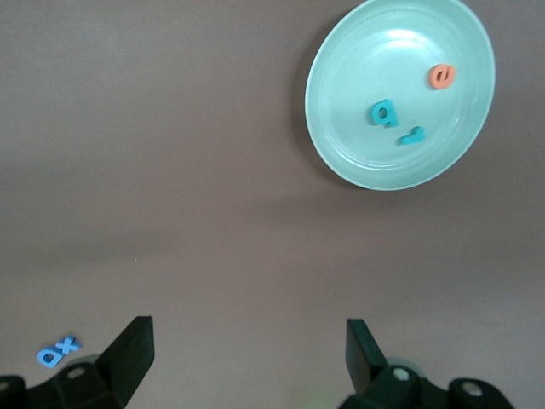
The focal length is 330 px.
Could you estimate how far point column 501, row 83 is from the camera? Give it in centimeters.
36.3 centimeters
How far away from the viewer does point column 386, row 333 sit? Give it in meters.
0.489 meters
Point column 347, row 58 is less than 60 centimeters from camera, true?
yes
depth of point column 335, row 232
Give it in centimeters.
42.0 centimeters
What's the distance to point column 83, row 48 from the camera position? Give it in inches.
12.9 inches
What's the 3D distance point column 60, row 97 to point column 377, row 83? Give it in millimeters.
336 millimeters
